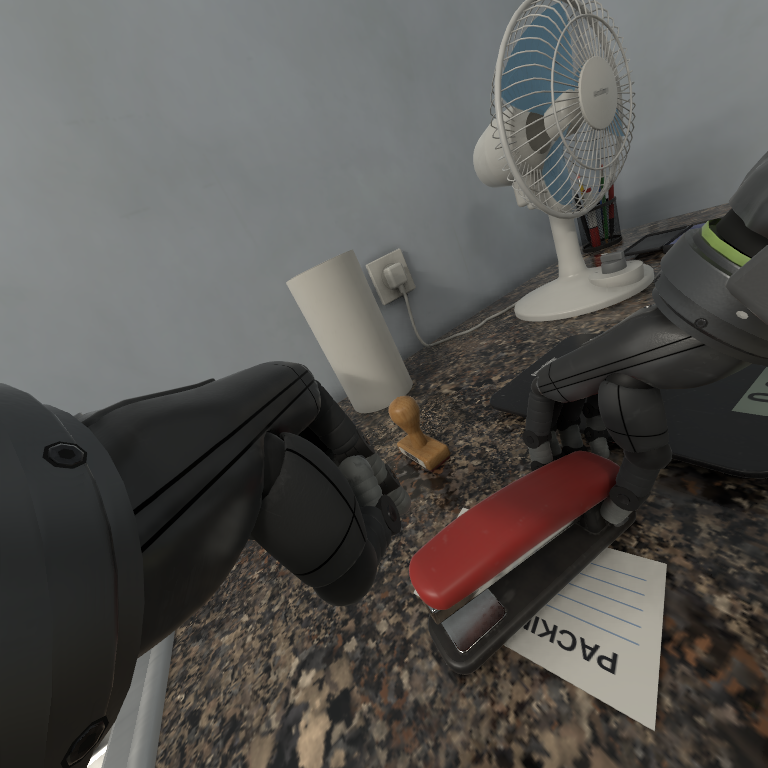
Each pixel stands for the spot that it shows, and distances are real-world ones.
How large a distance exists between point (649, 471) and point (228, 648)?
12.22 inches

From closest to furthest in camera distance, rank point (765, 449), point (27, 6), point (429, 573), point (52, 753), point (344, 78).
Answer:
point (52, 753) < point (429, 573) < point (765, 449) < point (27, 6) < point (344, 78)

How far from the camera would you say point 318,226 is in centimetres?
56.3

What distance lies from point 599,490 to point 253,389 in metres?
0.19

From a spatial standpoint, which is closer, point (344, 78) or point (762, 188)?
point (762, 188)

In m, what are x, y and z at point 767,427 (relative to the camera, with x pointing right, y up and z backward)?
(0.238, -0.027, -0.198)

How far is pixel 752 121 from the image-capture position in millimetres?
643

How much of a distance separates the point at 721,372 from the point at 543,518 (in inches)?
3.94

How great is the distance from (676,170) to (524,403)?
2.921 ft

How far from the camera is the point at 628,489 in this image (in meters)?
0.17

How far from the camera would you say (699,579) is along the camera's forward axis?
0.536 feet

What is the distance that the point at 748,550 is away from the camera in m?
0.17

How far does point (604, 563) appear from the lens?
0.608 ft

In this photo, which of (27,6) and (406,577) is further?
(27,6)

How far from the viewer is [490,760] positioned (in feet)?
0.46

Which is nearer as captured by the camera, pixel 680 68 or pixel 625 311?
pixel 625 311

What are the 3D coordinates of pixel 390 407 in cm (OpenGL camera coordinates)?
(0.7, -2.4, -32.4)

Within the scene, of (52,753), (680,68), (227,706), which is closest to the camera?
(52,753)

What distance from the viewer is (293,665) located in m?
0.21

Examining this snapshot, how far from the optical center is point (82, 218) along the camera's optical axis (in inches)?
16.72

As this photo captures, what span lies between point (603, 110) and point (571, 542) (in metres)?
0.53

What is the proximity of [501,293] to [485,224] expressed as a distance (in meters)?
0.16

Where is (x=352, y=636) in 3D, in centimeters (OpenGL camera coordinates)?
(-2.1, -16.9, -21.3)
